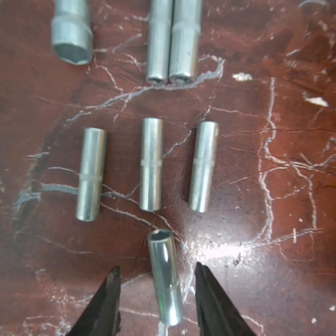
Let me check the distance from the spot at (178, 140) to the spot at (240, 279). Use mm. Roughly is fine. 93 mm
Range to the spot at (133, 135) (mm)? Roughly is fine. 106 mm
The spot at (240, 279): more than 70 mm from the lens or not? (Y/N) Y
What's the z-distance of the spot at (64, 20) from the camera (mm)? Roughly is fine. 81 mm
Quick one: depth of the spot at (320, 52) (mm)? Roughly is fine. 116 mm
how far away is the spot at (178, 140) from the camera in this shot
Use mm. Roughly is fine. 110 mm
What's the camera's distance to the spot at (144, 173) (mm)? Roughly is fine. 100 mm
